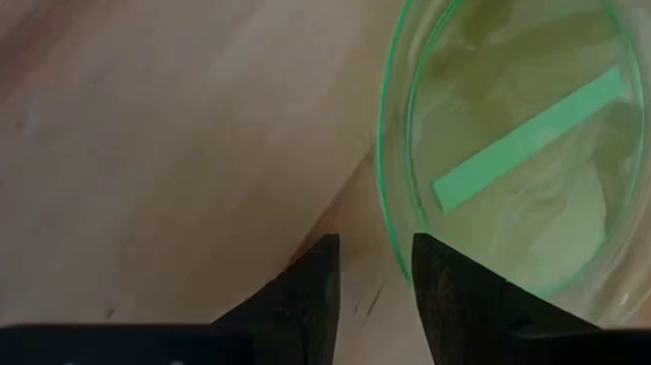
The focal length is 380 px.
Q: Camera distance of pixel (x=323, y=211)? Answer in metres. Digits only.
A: 0.110
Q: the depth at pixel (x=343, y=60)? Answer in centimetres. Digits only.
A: 10.8
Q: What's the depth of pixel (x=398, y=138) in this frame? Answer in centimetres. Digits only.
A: 11.7
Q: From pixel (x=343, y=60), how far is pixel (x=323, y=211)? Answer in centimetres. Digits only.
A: 4.3
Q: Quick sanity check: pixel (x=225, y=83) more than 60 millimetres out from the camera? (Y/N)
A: Y
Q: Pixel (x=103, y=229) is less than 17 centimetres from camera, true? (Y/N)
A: Y
